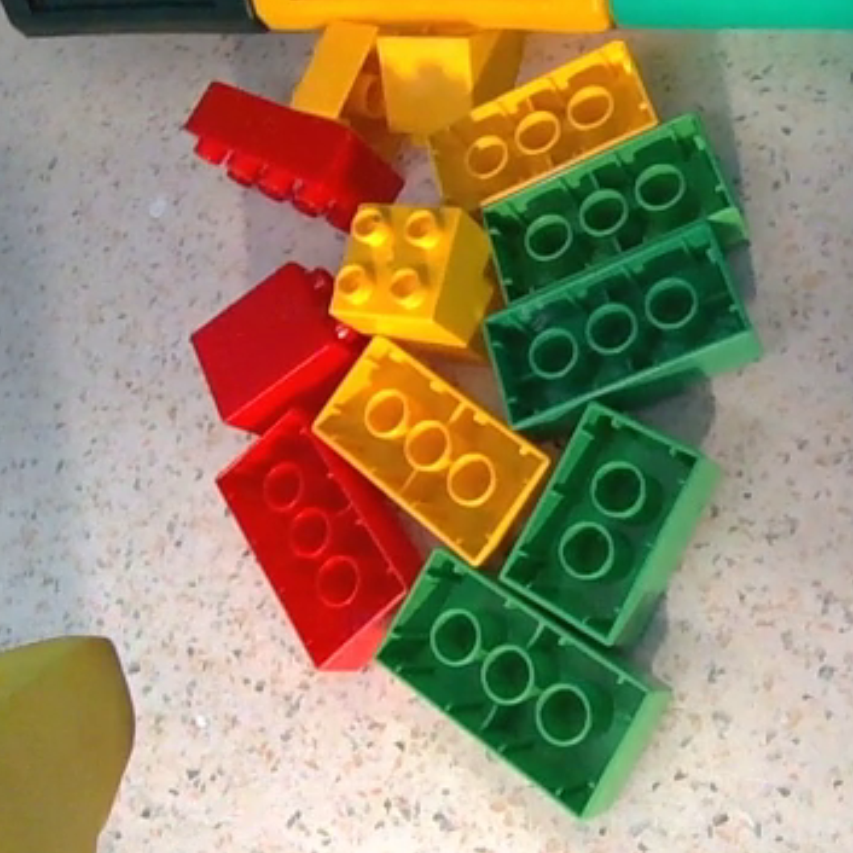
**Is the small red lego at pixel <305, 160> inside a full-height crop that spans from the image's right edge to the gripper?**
No.

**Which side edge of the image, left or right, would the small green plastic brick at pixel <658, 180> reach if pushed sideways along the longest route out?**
Left.

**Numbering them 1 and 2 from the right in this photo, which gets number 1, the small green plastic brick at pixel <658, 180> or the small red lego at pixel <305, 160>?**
The small green plastic brick.

